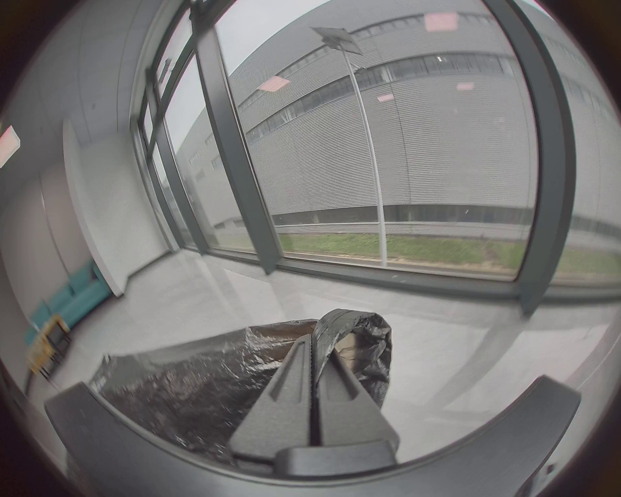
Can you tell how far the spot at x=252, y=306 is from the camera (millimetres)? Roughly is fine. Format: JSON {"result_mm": 924}
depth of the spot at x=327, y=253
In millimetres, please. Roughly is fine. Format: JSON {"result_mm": 1011}
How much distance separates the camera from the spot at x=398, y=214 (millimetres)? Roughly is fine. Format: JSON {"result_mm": 664}
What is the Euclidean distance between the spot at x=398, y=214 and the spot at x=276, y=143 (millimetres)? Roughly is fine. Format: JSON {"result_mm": 717}
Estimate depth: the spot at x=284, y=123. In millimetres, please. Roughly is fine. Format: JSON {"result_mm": 713}
